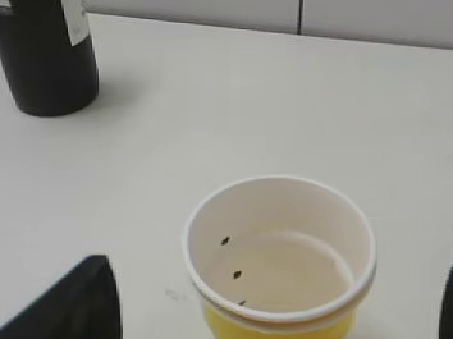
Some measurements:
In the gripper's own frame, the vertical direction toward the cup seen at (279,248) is down.
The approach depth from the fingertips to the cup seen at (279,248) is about 12.5 centimetres.
